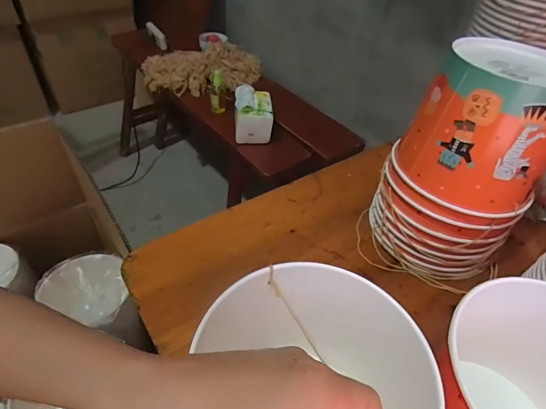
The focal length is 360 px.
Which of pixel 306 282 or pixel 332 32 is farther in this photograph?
pixel 332 32

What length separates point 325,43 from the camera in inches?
45.61

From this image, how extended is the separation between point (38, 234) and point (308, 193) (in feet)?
2.121

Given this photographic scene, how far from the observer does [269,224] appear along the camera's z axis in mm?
503

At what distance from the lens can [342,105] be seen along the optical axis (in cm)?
119.9

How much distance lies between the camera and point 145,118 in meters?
1.571

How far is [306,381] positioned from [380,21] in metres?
1.081

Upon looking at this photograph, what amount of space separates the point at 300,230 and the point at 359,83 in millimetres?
799

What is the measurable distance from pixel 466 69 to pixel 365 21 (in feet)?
2.682

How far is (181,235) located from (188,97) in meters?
0.771

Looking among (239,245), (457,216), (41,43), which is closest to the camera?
(457,216)

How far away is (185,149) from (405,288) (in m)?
1.398

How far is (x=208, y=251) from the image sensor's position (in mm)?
456

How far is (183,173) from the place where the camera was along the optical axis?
162.0 cm

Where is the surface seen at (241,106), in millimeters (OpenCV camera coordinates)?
(-81, -250, 932)

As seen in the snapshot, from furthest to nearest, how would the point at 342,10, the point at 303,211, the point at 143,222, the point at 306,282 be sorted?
1. the point at 143,222
2. the point at 342,10
3. the point at 303,211
4. the point at 306,282

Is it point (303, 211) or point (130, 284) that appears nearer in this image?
point (130, 284)

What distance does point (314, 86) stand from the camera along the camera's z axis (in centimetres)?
123.7

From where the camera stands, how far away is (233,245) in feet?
1.539

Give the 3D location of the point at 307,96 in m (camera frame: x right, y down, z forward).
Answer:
(0.119, -0.371, 1.257)

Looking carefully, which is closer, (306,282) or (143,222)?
(306,282)

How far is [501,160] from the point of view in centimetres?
35.3

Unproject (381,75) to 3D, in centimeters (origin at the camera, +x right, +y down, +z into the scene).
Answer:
(32.5, -38.8, 110.0)
